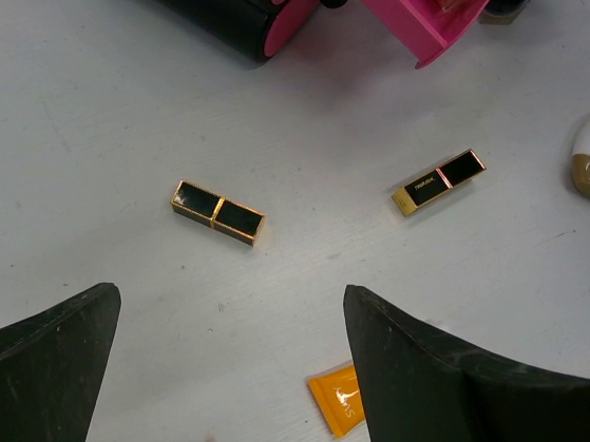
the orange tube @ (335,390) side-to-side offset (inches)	3 to the right
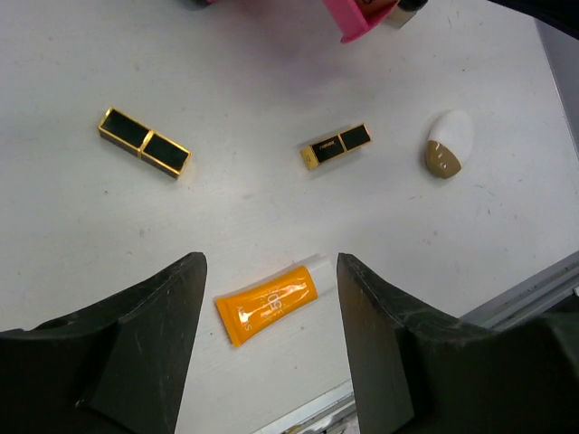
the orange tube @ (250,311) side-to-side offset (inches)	1 to the left
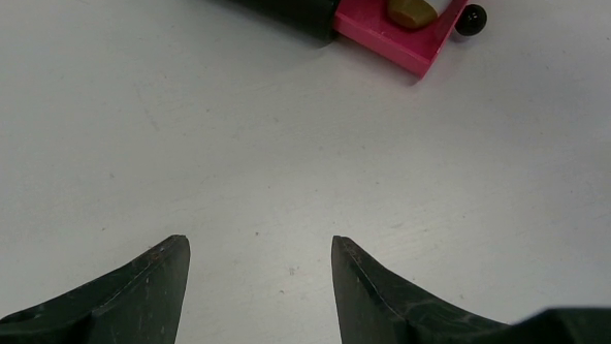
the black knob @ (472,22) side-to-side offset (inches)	8 to the right
